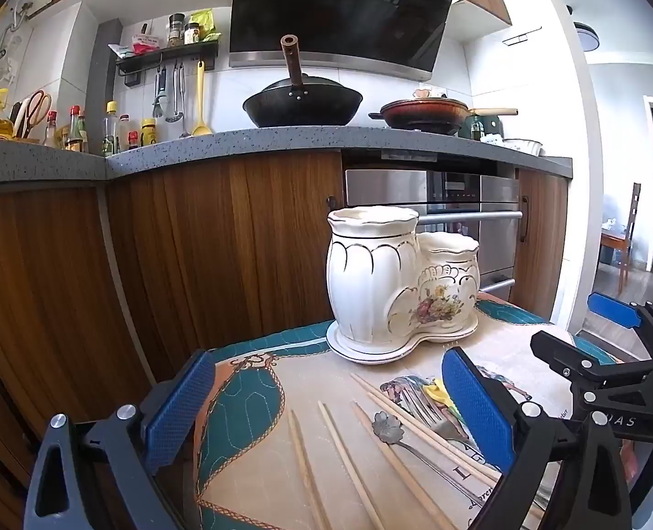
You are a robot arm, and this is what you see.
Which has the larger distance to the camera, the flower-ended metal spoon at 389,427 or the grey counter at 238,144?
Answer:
grey counter
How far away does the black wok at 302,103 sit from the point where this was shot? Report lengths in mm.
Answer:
641
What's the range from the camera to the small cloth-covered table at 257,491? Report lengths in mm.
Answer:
139
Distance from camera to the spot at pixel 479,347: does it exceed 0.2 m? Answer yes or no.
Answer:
yes
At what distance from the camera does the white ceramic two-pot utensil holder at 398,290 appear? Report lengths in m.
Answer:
0.238
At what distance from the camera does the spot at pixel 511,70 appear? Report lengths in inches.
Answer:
35.3
